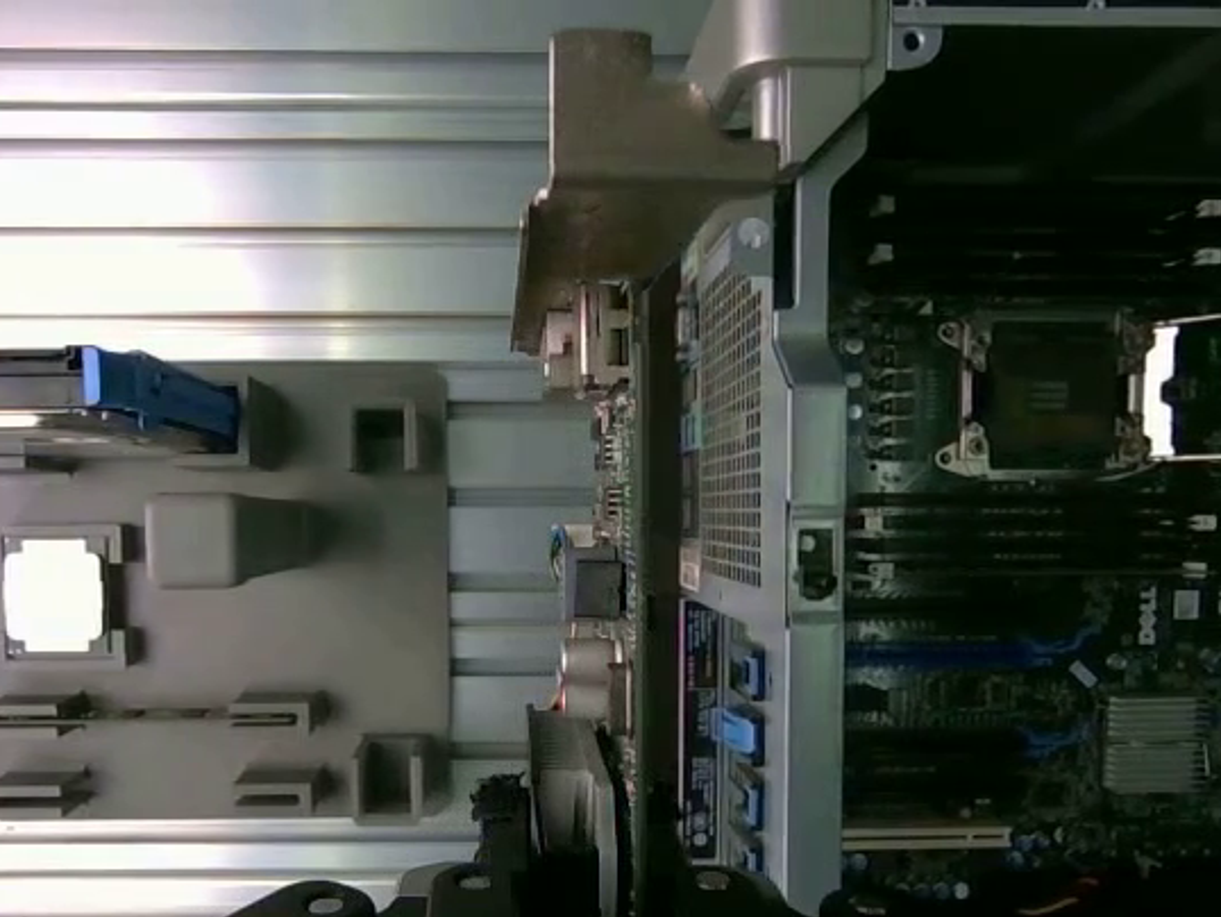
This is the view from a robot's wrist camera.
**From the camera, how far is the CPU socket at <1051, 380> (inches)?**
15.6 in

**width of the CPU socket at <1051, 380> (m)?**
0.081 m

